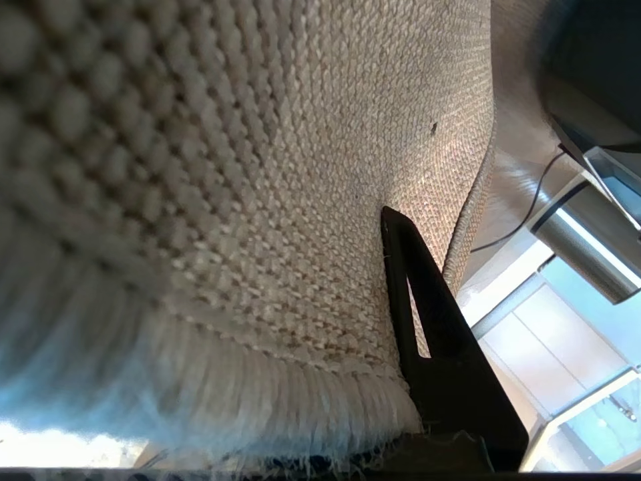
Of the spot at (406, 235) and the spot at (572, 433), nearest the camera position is the spot at (406, 235).
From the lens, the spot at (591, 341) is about 7.3 feet away.
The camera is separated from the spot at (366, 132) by 0.3 feet.
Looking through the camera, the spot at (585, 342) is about 7.3 feet away.
